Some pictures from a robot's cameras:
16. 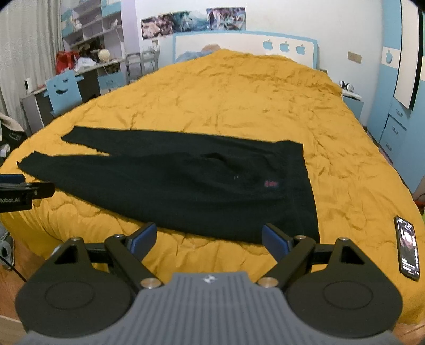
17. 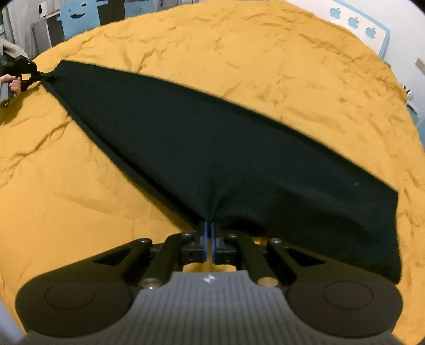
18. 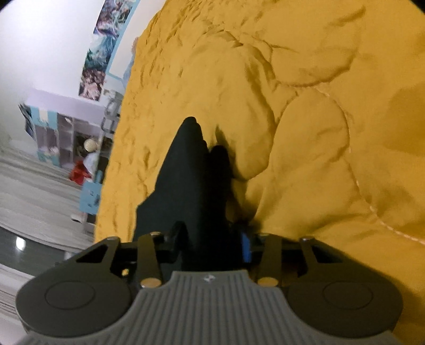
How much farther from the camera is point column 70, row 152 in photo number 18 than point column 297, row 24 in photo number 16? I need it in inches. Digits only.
40.5

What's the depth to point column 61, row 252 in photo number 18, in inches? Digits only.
85.5

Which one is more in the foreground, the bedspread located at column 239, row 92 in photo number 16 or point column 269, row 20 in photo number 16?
bedspread located at column 239, row 92 in photo number 16

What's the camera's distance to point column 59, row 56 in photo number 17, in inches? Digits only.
17.3

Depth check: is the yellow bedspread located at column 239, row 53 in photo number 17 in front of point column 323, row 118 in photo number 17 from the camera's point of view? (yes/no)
No.

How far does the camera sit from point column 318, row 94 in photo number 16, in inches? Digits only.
43.8

